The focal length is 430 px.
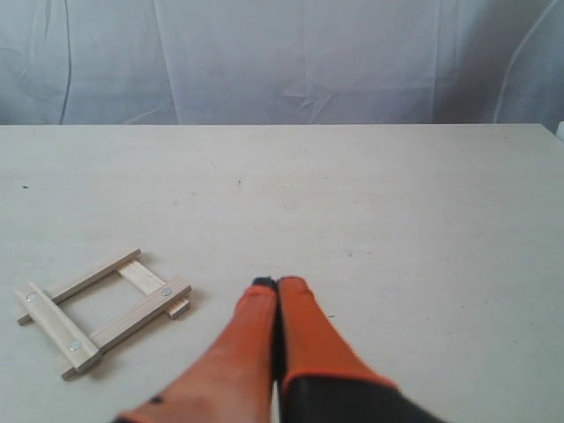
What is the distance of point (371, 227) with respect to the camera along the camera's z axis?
46.0 centimetres

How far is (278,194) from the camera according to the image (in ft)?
1.711

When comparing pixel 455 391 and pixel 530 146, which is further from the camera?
pixel 530 146

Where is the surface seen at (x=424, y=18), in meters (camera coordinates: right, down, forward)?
(0.237, -0.292, 0.724)

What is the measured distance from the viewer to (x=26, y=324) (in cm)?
36.1

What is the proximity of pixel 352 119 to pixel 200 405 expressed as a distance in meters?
0.797

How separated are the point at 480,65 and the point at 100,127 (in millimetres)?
654

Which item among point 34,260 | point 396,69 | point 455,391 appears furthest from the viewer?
point 396,69

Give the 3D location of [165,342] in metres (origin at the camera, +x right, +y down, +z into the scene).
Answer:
(-0.090, 0.116, 0.341)

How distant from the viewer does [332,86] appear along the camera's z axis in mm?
794

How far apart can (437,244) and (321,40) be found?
457 mm

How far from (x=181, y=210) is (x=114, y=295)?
138mm

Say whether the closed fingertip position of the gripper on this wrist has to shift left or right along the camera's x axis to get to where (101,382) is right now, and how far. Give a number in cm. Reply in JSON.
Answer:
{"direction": "left", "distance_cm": 12.7}

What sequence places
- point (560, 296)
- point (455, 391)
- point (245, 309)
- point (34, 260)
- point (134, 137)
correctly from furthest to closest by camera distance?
point (134, 137)
point (34, 260)
point (560, 296)
point (455, 391)
point (245, 309)

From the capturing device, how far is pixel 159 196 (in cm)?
52.8

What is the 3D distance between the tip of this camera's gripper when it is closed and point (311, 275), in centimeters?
28.4

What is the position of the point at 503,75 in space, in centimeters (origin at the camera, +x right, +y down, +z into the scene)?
(39.0, -20.9, 76.9)

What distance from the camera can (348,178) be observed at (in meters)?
0.549

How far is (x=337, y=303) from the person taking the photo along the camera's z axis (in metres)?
0.369

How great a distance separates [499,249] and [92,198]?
45.3cm

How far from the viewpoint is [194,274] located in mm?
406

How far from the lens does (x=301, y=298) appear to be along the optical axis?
0.102 meters

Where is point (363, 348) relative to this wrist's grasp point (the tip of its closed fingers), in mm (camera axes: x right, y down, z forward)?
(63, 85, 210)

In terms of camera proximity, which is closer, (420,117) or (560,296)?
(560,296)

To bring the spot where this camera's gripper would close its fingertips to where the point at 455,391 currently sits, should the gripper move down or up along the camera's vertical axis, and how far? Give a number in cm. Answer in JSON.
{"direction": "down", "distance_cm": 10.3}

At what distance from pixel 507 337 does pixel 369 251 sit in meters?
0.136

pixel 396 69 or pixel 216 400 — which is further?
pixel 396 69
